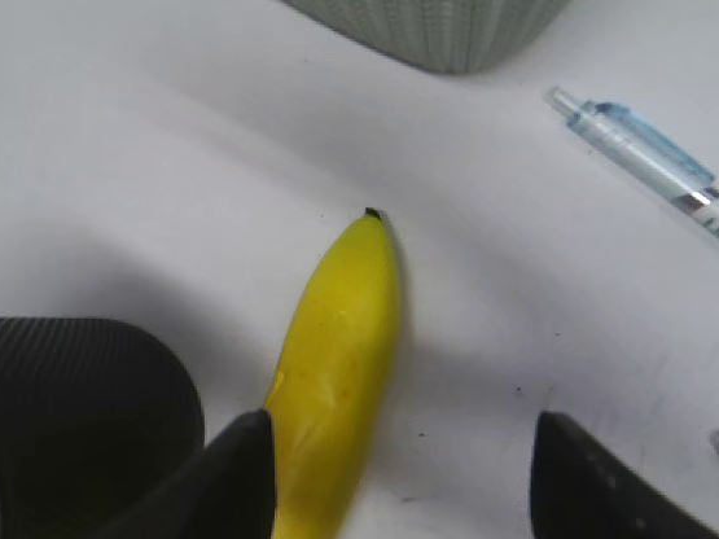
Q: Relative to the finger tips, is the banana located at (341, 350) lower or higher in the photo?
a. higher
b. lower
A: a.
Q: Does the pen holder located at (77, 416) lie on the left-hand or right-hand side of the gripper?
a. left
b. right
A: a.
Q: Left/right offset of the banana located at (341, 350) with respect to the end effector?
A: left by 1.7 cm
